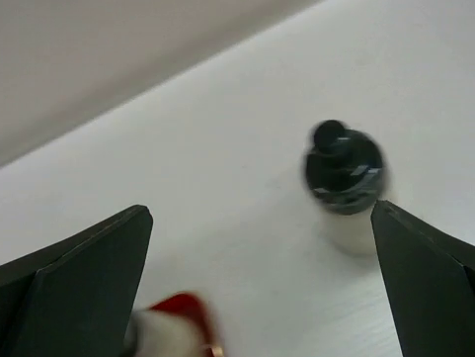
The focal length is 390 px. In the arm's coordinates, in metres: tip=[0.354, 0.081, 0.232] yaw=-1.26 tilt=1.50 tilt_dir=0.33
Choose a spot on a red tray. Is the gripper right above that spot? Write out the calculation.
Red tray: at (185, 304)
Spot straight below the gripper: (363, 329)
Gap right in the picture ≈ -0.161 m
Gap up in the picture ≈ 0.035 m
Picture right, in the arm's axes = (cos(yaw), sin(yaw)) = (cos(-1.26), sin(-1.26)) = (0.306, -0.952)
Picture up, in the arm's axes = (-sin(yaw), cos(yaw)) = (0.952, 0.306)
Move = gap right · picture right + gap up · picture up = -0.161 · (0.306, -0.952) + 0.035 · (0.952, 0.306) = (-0.016, 0.164) m
Goal = tip + move = (0.354, 0.081) + (-0.016, 0.164) = (0.338, 0.245) m
Length of the move = √((-0.016)² + 0.164²) = 0.165 m
Lined up (within 0.02 m)? 0.165 ≥ 0.02, so no
